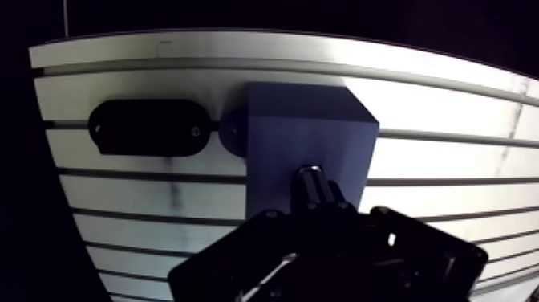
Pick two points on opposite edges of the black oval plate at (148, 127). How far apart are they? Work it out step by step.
Physical size ~ 4.4 cm
Edges: (149, 99), (149, 156)
Size in pixels = 156 - 99 = 57 px
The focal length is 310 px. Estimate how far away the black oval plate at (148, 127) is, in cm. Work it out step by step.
Distance from the camera = focal length * physical size / size in pixels = 310 * 4.4 / 57 = 23.9 cm
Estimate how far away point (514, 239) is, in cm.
33.0
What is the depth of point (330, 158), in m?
0.175
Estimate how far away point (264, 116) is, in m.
0.164
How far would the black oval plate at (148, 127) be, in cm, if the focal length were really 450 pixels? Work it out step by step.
Distance from the camera = focal length * physical size / size in pixels = 450 * 4.4 / 57 = 34.7 cm
